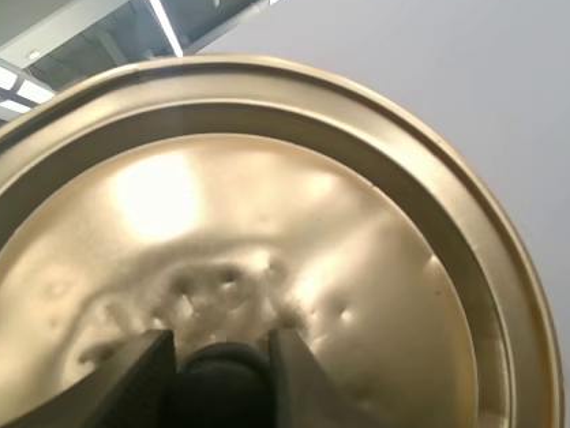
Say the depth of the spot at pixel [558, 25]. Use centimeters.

Around 40.4 centimeters.

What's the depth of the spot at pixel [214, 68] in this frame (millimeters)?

Roughly 157 millimeters from the viewpoint.

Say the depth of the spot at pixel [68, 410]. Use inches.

Close to 3.3 inches.

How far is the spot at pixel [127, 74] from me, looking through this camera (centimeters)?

About 15.6 centimeters from the camera.

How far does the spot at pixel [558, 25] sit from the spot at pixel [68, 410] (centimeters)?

Roughly 43.8 centimeters in a straight line.

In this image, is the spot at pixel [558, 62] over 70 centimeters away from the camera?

No

